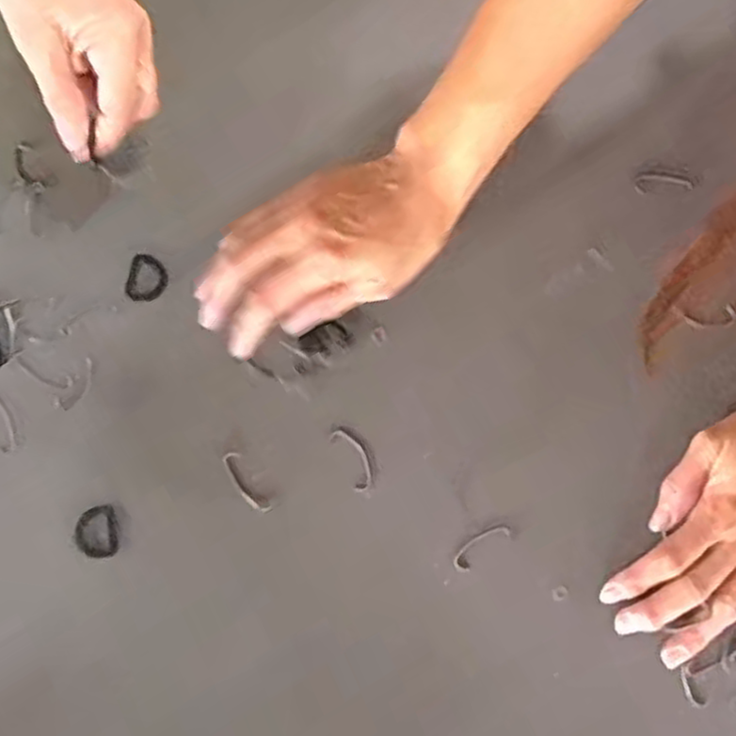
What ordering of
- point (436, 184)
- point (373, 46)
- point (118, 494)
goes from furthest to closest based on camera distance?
point (373, 46), point (118, 494), point (436, 184)

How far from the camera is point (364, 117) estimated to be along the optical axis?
1.561 feet

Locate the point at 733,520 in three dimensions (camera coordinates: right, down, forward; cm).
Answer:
(19.5, 8.1, 39.2)

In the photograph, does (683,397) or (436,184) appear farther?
(683,397)

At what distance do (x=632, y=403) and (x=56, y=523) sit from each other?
0.36 m

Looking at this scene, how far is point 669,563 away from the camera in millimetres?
400

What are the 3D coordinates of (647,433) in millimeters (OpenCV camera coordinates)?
(168, 39, 444)

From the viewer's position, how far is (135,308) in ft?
1.48

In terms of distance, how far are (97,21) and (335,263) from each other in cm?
17.3

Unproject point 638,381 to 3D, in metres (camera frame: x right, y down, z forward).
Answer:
(0.166, 0.008, 0.453)

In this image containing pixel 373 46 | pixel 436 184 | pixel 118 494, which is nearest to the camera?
pixel 436 184

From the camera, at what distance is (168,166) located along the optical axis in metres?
0.47

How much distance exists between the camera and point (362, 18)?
489 millimetres

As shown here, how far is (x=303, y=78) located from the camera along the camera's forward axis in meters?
0.48

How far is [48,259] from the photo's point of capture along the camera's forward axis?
45.7cm

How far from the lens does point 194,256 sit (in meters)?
0.46

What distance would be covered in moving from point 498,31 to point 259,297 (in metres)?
0.17

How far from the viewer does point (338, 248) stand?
1.218ft

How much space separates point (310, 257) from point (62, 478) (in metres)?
0.21

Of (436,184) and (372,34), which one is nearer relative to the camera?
(436,184)

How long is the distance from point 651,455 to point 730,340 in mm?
88

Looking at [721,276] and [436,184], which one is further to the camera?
[721,276]

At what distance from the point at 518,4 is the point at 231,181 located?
21.1 cm
